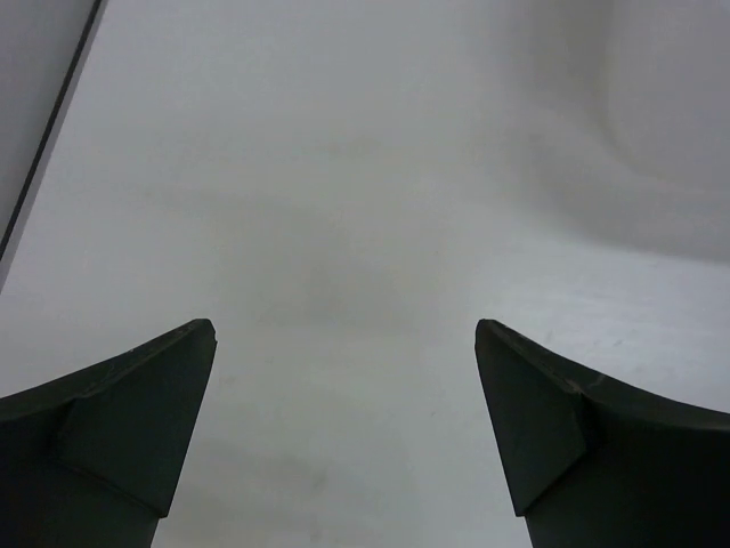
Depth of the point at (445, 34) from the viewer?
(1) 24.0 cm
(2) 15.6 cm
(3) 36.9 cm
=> (3)
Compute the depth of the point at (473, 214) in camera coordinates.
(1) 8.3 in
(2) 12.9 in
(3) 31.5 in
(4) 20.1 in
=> (2)
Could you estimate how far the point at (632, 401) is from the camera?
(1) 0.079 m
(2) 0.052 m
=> (1)
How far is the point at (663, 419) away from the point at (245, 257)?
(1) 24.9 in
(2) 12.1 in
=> (2)
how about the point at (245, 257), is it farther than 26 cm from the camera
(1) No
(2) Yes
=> (2)
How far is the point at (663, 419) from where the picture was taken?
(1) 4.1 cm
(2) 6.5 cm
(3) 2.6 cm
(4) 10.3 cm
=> (2)
